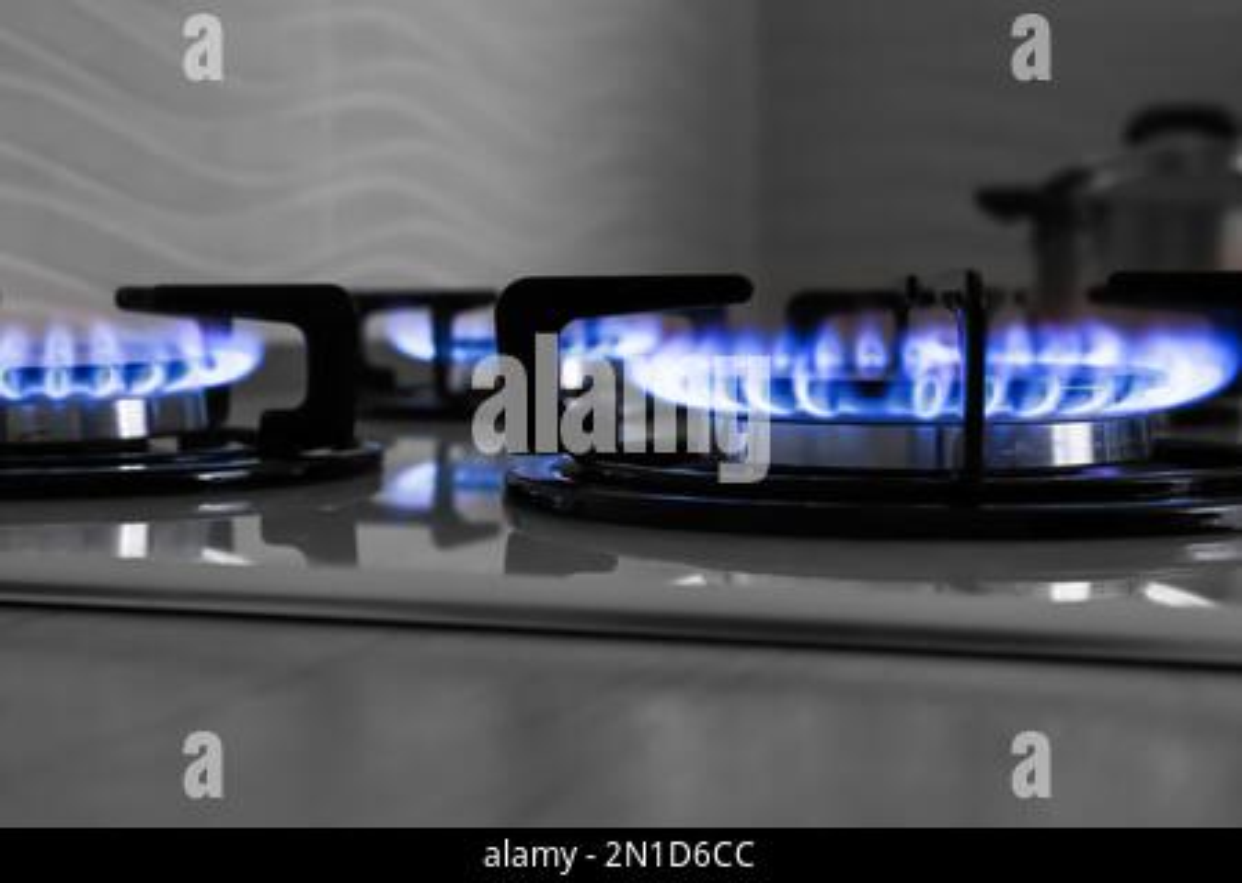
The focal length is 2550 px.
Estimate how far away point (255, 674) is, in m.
0.396
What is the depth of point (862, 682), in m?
0.388
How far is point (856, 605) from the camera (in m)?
0.402
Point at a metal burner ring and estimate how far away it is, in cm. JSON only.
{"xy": [950, 445], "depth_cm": 46.9}
